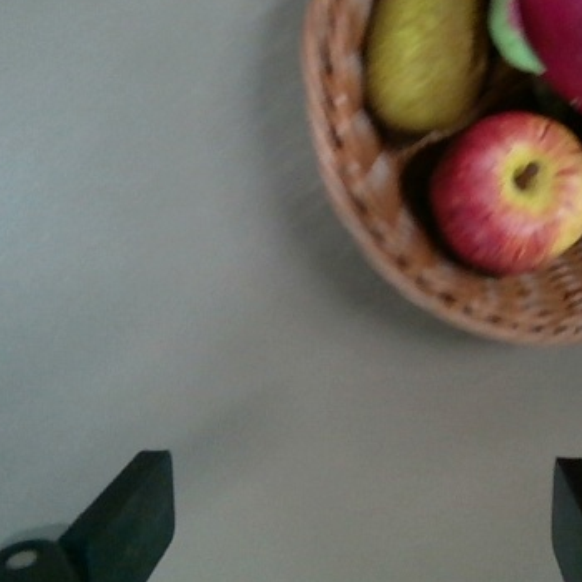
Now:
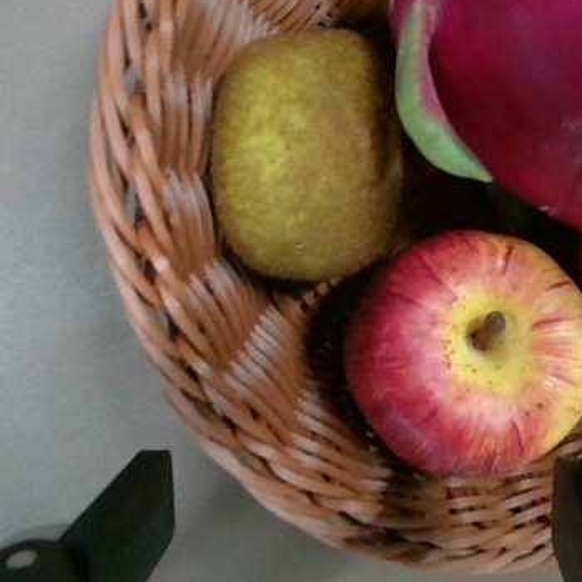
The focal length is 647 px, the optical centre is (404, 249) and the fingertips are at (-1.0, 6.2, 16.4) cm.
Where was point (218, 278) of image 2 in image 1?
[360, 122]
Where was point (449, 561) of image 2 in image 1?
[480, 322]
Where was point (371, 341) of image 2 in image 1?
[453, 171]
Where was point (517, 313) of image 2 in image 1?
[547, 165]
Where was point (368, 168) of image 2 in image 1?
[468, 59]
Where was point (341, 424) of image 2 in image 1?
[420, 230]
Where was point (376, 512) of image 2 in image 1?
[439, 281]
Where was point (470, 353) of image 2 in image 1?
[514, 186]
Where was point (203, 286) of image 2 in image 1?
[355, 123]
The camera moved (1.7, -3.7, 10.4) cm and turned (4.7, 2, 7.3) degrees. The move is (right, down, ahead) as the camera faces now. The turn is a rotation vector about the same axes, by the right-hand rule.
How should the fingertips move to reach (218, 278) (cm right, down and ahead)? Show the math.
In image 1: (360, 122)
Lens distortion: small
Corrected for the turn = (360, 122) rotated by (-4.7, -2, -7.3) degrees = (326, 184)
Parallax in x = 326 - 218 = 108 px
Pixels from centre = 326 - 404 = -78 px
Depth = (focal length * move right - pixels from centre * move ahead) / parallax = (647 * 1.7 - (-78) * 10.4) / 108 = (1099.9 - (-811.2)) / 108 = 1911.1 / 108 = 17.7 cm
Right of the camera = (x - centre x) * depth / focal length = (218 - 404) * 17.7 / 647 = -5.1 cm
Down from the camera = (y - centre y) * depth / focal length = (278 - 249) * 17.7 / 647 = 0.8 cm
From the fingertips = (right, down, depth) - fingertips = (-5.1, 0.8, 17.7) - (-1.0, 6.2, 16.4) = (-4.1, -5.4, 1.3) cm
Between the fingers? no
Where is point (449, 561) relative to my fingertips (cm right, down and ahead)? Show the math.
In image 1: (480, 322)
Lens distortion: small
Corrected for the turn = (480, 322) rotated by (-4.7, -2, -7.3) degrees = (470, 367)
Parallax in y = 367 - 561 = -194 px
Pixels from centre = 367 - 249 = 118 px
Depth = (focal length * move down - pixels from centre * move ahead) / parallax = (647 * (-3.7) - 118 * 10.4) / (-194) = (-2393.9 - 1227.2) / (-194) = -3621.1 / (-194) = 18.7 cm
Right of the camera = (x - centre x) * depth / focal length = (449 - 404) * 18.7 / 647 = 1.3 cm
Down from the camera = (y - centre y) * depth / focal length = (561 - 249) * 18.7 / 647 = 9.0 cm
From the fingertips = (right, down, depth) - fingertips = (1.3, 9.0, 18.7) - (-1.0, 6.2, 16.4) = (2.3, 2.8, 2.3) cm
Between the fingers? no
